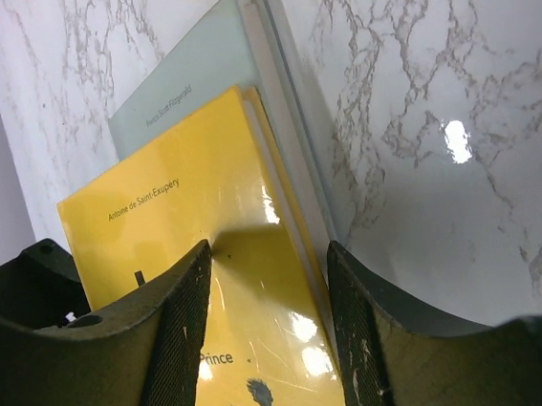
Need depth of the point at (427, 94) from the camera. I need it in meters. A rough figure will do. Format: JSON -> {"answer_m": 0.12}
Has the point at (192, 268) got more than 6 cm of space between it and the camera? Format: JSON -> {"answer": true}
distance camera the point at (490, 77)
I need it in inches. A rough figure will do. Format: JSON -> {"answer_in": 4}
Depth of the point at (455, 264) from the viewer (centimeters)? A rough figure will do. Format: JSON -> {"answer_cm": 12}
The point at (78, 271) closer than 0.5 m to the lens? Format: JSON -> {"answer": true}
